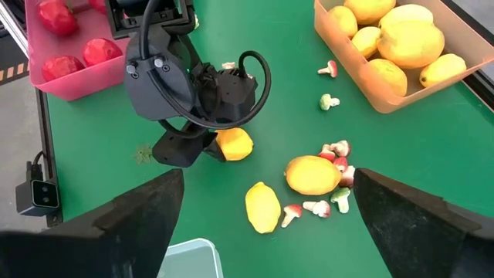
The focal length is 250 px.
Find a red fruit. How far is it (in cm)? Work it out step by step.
Pixel: (102, 50)
Edges: (83, 56), (115, 44)
Size in pixels = sqrt((115 - 83)**2 + (56 - 44)**2) = 34 px
Actual size ~ 6.1 cm
Distance = focal length * actual size / size in pixels = 250 * 6.1 / 34 = 44.9 cm
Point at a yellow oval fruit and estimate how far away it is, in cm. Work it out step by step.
Pixel: (448, 66)
Edges: (437, 59), (445, 79)
Size in pixels = sqrt((445 - 437)**2 + (79 - 59)**2) = 22 px
Actual size ~ 3.7 cm
Distance = focal length * actual size / size in pixels = 250 * 3.7 / 22 = 42.0 cm
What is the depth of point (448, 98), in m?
0.43
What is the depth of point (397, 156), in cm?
40.2
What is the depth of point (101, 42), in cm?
46.6
